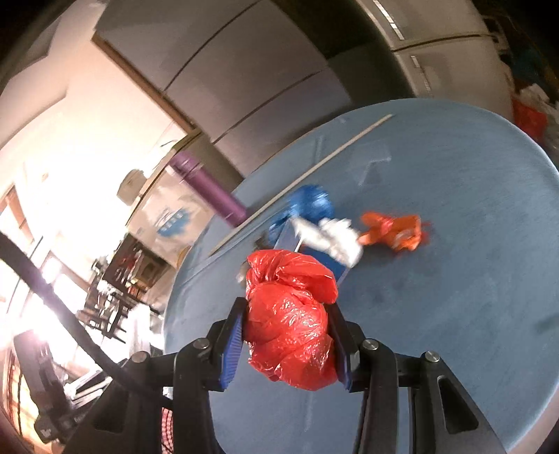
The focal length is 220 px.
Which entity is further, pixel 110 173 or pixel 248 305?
pixel 110 173

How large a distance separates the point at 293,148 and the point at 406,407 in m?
0.699

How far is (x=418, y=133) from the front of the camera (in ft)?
1.057

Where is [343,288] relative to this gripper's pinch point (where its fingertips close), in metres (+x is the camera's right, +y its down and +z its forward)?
(0.072, 0.013, 0.119)

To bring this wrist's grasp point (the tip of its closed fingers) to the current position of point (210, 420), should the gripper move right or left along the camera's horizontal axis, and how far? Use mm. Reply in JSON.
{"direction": "left", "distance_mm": 22}

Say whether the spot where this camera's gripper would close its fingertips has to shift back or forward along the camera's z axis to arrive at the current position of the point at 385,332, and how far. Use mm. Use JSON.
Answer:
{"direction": "forward", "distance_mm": 54}

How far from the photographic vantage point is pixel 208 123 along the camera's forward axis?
75.5cm

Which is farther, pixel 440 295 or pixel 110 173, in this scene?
pixel 110 173

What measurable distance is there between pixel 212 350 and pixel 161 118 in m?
2.009

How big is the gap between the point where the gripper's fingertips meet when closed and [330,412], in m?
0.139

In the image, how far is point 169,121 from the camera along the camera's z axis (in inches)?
55.18

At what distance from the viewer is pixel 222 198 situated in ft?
1.647

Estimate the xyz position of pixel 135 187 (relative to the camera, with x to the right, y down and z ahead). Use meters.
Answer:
(-1.120, -0.458, 1.314)

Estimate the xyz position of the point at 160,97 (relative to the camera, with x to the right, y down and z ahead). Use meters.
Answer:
(-0.999, -1.224, 1.226)

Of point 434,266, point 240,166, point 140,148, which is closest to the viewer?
point 434,266

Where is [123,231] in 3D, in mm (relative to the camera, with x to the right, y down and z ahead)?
(-2400, -241, 2579)

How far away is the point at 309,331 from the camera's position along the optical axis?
9.2 cm

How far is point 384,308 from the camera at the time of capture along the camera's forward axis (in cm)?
20.0

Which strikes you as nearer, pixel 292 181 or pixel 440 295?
pixel 440 295

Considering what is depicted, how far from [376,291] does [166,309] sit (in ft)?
1.742

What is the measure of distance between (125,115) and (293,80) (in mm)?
1824

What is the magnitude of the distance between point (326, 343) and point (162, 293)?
2.861 meters

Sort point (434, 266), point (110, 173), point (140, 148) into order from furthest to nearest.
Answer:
point (110, 173)
point (140, 148)
point (434, 266)

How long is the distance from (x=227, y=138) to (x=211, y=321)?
2.467 feet

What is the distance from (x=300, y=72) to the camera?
55.6 centimetres

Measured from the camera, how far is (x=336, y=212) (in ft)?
1.099

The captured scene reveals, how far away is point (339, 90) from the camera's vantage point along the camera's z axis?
590 mm
